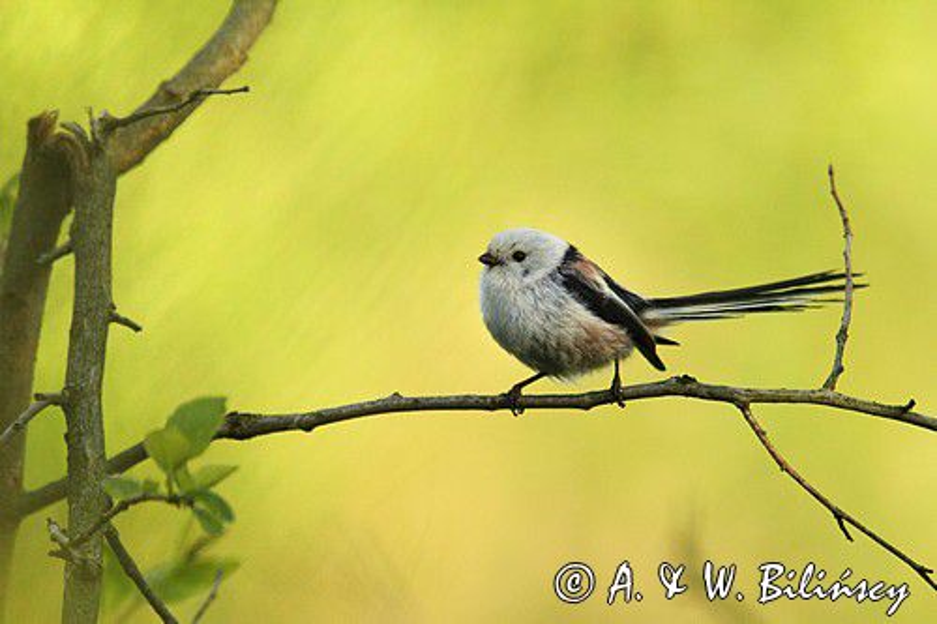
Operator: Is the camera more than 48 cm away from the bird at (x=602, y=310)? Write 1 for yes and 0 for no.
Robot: 1
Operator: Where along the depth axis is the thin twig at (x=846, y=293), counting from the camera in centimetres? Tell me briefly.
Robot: Depth: 58.5 cm.
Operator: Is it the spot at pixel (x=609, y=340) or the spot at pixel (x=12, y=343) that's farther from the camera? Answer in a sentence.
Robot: The spot at pixel (x=609, y=340) is more distant.
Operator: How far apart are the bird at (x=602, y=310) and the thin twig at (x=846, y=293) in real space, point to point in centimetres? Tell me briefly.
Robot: Just about 17.7 cm.
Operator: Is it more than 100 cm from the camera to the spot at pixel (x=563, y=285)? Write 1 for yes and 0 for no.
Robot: 0
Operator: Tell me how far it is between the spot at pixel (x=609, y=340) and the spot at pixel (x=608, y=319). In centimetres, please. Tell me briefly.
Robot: Estimated: 1.1 cm.
